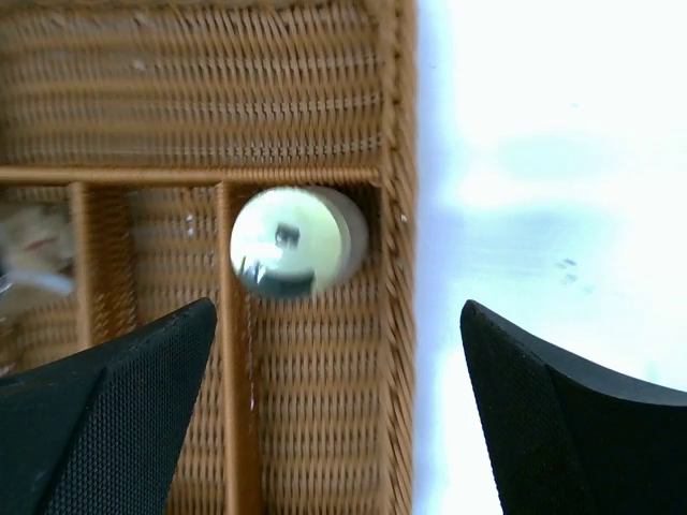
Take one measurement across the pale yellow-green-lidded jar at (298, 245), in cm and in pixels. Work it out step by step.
True span ≈ 4.4 cm
Opposite edges: (298, 188), (298, 295)
Span in pixels = 295 - 188 = 107 px
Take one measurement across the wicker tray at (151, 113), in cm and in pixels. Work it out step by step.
True span ≈ 19.0 cm
Opposite edges: (77, 257), (412, 257)
Span in pixels = 412 - 77 = 335 px
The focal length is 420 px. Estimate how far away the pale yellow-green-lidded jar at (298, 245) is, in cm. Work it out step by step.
Distance = focal length * true span / span in pixels = 420 * 4.4 / 107 = 17.3 cm
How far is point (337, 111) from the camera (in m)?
0.271
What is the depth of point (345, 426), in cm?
29.5
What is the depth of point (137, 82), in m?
0.274
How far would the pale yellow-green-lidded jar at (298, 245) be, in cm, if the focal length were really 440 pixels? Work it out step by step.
Distance = focal length * true span / span in pixels = 440 * 4.4 / 107 = 18.1 cm
